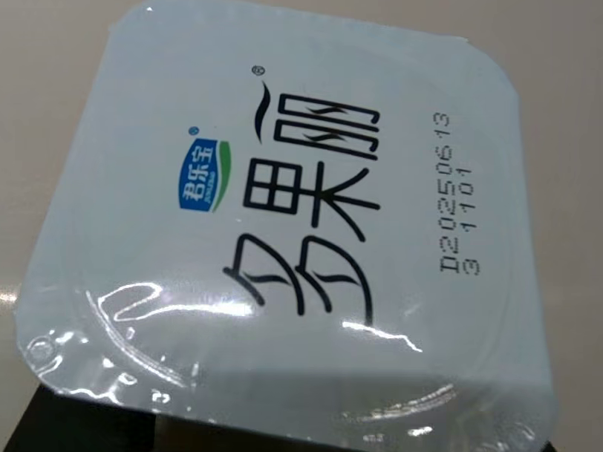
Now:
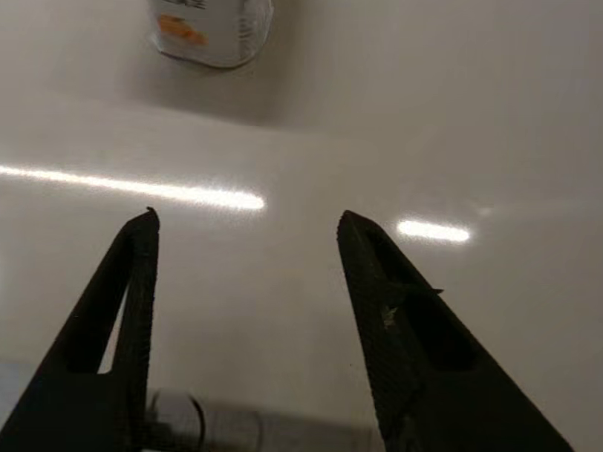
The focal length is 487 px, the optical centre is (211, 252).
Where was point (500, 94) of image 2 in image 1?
out of view
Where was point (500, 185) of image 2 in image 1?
out of view
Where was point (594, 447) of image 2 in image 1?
out of view
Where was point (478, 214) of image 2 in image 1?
out of view
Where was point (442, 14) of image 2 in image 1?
out of view
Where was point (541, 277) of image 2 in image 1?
out of view
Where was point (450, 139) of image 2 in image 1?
out of view
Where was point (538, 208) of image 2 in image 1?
out of view
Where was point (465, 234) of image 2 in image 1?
out of view
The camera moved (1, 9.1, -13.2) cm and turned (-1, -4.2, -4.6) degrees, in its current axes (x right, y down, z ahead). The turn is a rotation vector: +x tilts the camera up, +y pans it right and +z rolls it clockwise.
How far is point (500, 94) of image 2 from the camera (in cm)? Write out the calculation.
Same point in image 1: out of view, so can't triangulate
Depth by eye ≈ 20.1 cm
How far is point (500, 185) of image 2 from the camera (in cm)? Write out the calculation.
Same point in image 1: out of view, so can't triangulate
Depth by eye ≈ 19.3 cm
